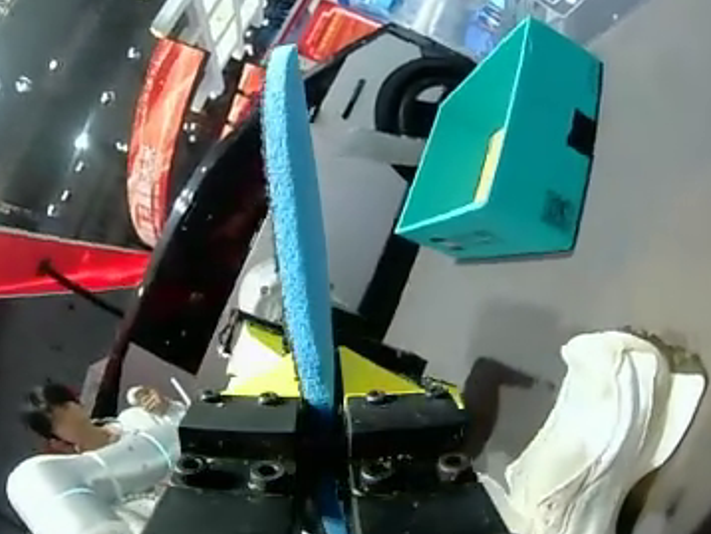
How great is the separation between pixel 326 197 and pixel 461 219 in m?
2.28

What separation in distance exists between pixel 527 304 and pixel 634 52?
0.37 m

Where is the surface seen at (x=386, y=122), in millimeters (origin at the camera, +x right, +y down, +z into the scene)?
(224, -1005, 2816)

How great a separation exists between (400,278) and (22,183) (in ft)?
18.84

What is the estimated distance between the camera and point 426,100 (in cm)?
287.9

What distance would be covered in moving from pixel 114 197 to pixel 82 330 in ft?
7.99

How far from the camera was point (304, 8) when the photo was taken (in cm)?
652.5

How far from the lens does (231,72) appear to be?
21.268 feet

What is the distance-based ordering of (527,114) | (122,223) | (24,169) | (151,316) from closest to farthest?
(527,114) < (151,316) < (24,169) < (122,223)

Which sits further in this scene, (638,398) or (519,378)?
(519,378)

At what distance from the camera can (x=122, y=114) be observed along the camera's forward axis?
19.773ft

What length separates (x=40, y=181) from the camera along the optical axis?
513.8cm

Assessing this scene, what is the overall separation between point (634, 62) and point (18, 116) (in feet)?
21.72

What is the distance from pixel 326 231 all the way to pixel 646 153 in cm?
244.7

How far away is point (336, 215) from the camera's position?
109.15 inches

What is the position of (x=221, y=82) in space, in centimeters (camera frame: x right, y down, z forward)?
(-229.4, -313.0, 646.1)

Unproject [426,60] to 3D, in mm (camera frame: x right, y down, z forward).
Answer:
(550, -1514, 2838)

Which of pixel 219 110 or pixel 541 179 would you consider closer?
pixel 541 179

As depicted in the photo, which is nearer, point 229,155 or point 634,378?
point 634,378

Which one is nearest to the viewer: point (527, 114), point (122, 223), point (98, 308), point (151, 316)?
point (527, 114)

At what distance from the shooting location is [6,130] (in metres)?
4.17

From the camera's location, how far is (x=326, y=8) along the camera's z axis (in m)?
6.28

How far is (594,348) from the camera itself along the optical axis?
0.25 meters
